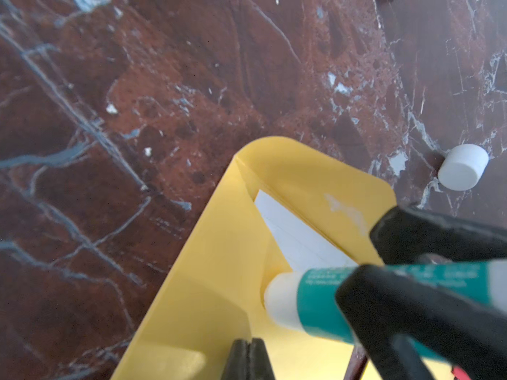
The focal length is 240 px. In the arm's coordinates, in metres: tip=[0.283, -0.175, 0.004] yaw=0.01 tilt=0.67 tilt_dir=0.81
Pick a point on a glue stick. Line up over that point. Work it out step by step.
Glue stick: at (318, 299)
Going straight down, the gripper lands at: (241, 345)
Offset right in the picture ~ 0.013 m
Offset up in the picture ~ 0.025 m
Picture right, in the arm's axes = (cos(yaw), sin(yaw)) = (cos(0.01), sin(0.01)) = (1.000, 0.010)
Picture up, in the arm's axes = (-sin(yaw), cos(yaw)) = (-0.010, 1.000)
Move = offset right * picture right + offset up * picture up = 0.013 * (1.000, 0.010) + 0.025 * (-0.010, 1.000) = (0.013, 0.025) m
New position = tip + move = (0.283, -0.175) + (0.013, 0.025) = (0.296, -0.150) m
Distance to move = sqrt(0.013**2 + 0.025**2) = 0.028 m
Already lined up (within 0.02 m)? 0.028 >= 0.02, so no
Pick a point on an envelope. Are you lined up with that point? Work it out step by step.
Envelope: at (203, 269)
Going straight down, the gripper lands at: (241, 345)
Offset right in the picture ~ -0.017 m
Offset up in the picture ~ 0.032 m
Picture right, in the arm's axes = (cos(yaw), sin(yaw)) = (cos(0.01), sin(0.01)) = (1.000, 0.010)
Picture up, in the arm's axes = (-sin(yaw), cos(yaw)) = (-0.010, 1.000)
Move = offset right * picture right + offset up * picture up = -0.017 * (1.000, 0.010) + 0.032 * (-0.010, 1.000) = (-0.017, 0.032) m
New position = tip + move = (0.283, -0.175) + (-0.017, 0.032) = (0.266, -0.143) m
Distance to move = sqrt((-0.017)**2 + 0.032**2) = 0.036 m
Lined up (within 0.02 m)? 0.036 >= 0.02, so no
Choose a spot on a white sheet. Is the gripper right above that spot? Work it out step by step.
White sheet: at (293, 231)
Going straight down, the gripper lands at: (241, 345)
Offset right in the picture ~ 0.027 m
Offset up in the picture ~ 0.043 m
Picture right, in the arm's axes = (cos(yaw), sin(yaw)) = (cos(0.01), sin(0.01)) = (1.000, 0.010)
Picture up, in the arm's axes = (-sin(yaw), cos(yaw)) = (-0.010, 1.000)
Move = offset right * picture right + offset up * picture up = 0.027 * (1.000, 0.010) + 0.043 * (-0.010, 1.000) = (0.027, 0.043) m
New position = tip + move = (0.283, -0.175) + (0.027, 0.043) = (0.310, -0.132) m
Distance to move = sqrt(0.027**2 + 0.043**2) = 0.051 m
Lined up (within 0.02 m)? 0.051 >= 0.02, so no
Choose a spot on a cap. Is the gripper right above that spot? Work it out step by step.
Cap: at (463, 169)
Going straight down, the gripper lands at: (241, 345)
Offset right in the picture ~ 0.167 m
Offset up in the picture ~ 0.079 m
Picture right, in the arm's axes = (cos(yaw), sin(yaw)) = (cos(0.01), sin(0.01)) = (1.000, 0.010)
Picture up, in the arm's axes = (-sin(yaw), cos(yaw)) = (-0.010, 1.000)
Move = offset right * picture right + offset up * picture up = 0.167 * (1.000, 0.010) + 0.079 * (-0.010, 1.000) = (0.166, 0.081) m
New position = tip + move = (0.283, -0.175) + (0.166, 0.081) = (0.449, -0.094) m
Distance to move = sqrt(0.166**2 + 0.081**2) = 0.185 m
Lined up (within 0.02 m)? 0.185 >= 0.02, so no
